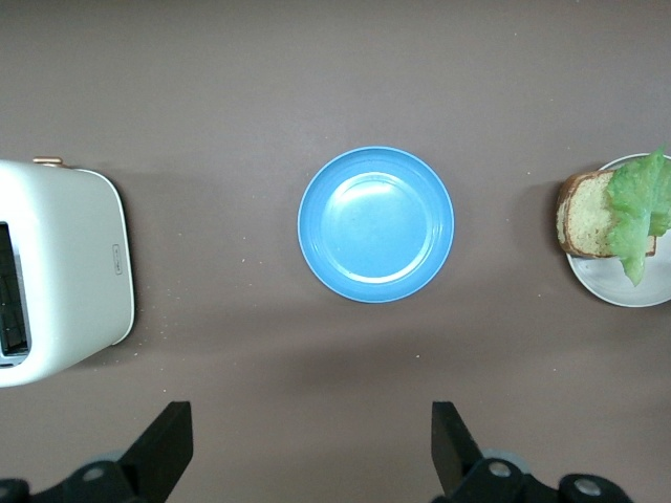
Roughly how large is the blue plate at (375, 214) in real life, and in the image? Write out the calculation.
Real size ≈ 19.8 cm
Opposite edges: (375, 147), (375, 302)
Apparent size = 302 - 147 = 155 px
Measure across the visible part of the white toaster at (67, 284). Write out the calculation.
Real size ≈ 21.8 cm
Opposite edges: (67, 168), (67, 367)
Apparent size = 367 - 168 = 199 px
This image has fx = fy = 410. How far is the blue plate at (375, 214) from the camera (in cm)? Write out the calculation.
Depth = focal length × real size / apparent size = 410 × 19.8 / 155 = 52.4 cm
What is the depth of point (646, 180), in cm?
48.0
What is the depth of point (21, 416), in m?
0.565
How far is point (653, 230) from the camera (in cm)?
49.7
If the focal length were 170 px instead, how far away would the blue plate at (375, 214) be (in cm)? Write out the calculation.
Depth = focal length × real size / apparent size = 170 × 19.8 / 155 = 21.7 cm
